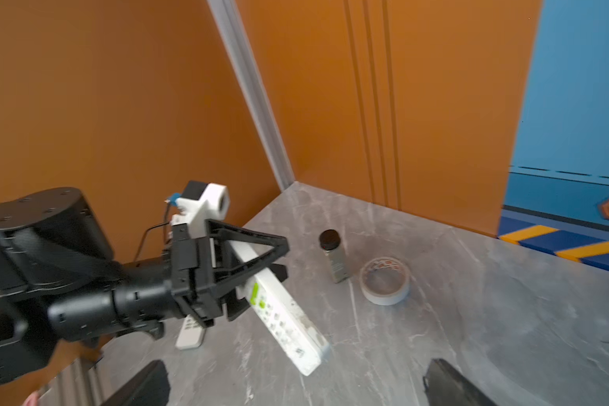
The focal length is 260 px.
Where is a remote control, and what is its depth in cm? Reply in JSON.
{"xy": [286, 320], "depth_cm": 23.7}
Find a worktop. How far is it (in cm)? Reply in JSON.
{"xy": [499, 320], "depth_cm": 41.8}
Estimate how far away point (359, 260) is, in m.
0.593
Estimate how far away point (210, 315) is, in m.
0.238
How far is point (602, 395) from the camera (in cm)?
32.5
